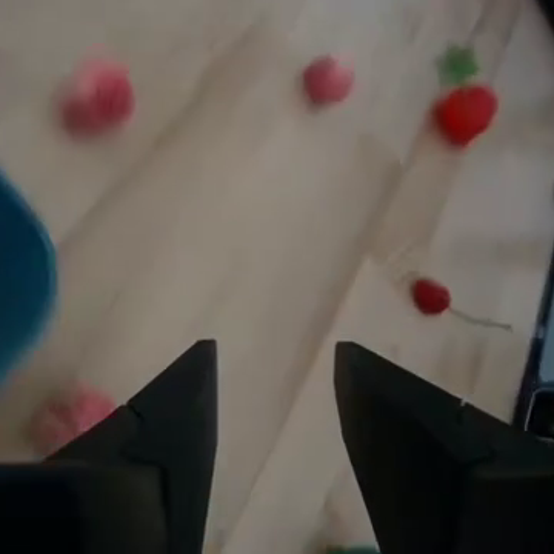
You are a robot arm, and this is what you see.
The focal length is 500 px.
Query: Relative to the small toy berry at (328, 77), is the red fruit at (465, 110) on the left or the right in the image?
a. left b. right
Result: b
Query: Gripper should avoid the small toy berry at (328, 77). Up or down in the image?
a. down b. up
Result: a
